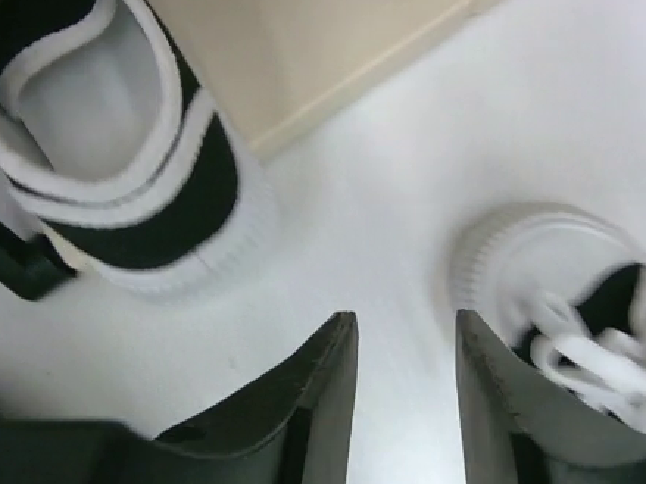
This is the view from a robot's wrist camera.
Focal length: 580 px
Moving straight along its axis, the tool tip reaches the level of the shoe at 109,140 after 12 cm.
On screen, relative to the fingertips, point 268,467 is lower.
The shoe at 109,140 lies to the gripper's left.
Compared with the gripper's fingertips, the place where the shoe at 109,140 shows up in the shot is higher.
